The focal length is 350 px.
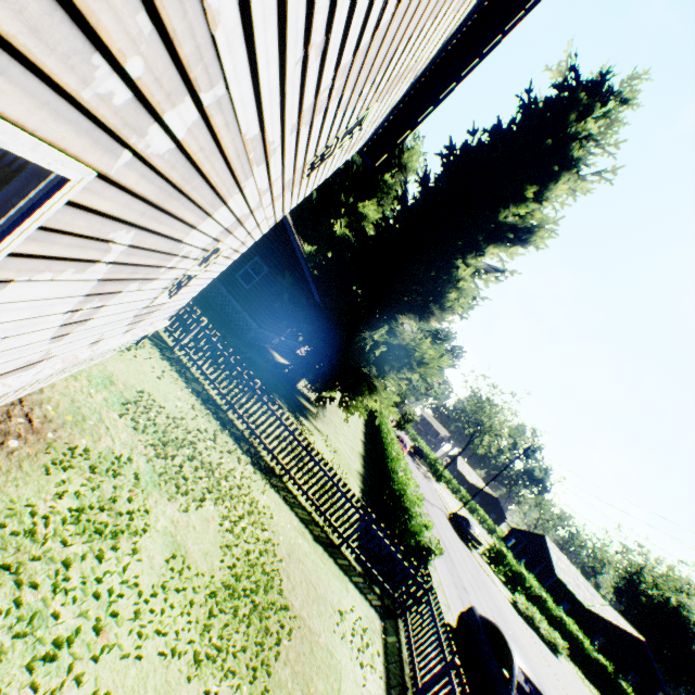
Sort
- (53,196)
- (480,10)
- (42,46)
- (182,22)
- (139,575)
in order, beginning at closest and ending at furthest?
(42,46)
(182,22)
(53,196)
(139,575)
(480,10)

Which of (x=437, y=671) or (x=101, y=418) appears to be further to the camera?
(x=437, y=671)

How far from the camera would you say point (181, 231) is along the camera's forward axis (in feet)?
12.8

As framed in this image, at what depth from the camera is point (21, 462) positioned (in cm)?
425

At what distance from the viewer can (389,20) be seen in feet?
10.8

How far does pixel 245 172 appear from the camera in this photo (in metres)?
3.85

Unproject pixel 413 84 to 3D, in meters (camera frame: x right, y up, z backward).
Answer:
(1.30, 5.23, -6.90)

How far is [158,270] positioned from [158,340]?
6.27m

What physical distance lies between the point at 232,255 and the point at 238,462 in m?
4.97

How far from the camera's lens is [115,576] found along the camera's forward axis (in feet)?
13.7

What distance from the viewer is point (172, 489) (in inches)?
237

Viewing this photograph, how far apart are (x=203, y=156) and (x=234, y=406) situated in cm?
838

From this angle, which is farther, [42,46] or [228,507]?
[228,507]

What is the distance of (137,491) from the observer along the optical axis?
17.6ft

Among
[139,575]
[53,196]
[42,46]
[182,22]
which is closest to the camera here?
[42,46]

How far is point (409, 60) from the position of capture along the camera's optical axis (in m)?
5.12

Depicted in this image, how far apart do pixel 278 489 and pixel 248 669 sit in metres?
4.71

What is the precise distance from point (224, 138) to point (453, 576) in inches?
868

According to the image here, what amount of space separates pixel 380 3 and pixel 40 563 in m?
6.22

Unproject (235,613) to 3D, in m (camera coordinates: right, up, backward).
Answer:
(-1.67, -3.94, -5.15)

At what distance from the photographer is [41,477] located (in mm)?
4316

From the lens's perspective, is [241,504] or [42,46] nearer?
[42,46]

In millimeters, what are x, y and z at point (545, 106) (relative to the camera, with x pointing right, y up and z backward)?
(9963, 12092, -17469)
